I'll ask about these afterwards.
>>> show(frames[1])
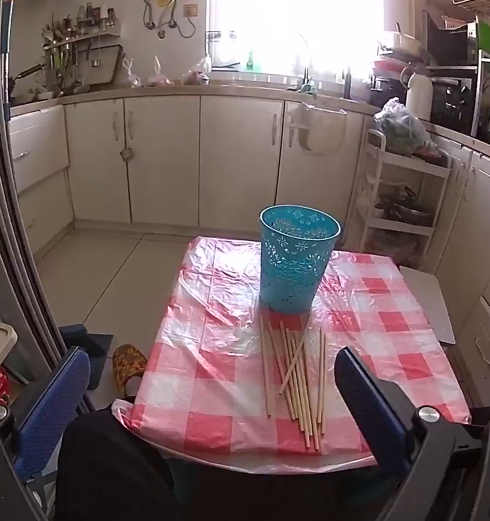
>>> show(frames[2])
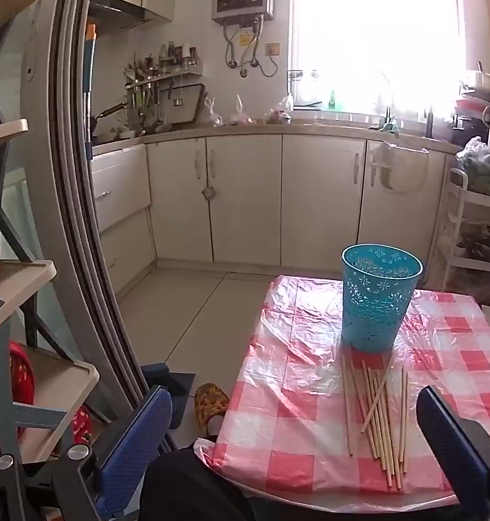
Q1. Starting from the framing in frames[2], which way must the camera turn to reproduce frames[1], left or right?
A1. Right.

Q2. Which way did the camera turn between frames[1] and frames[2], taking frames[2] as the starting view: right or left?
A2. Right.

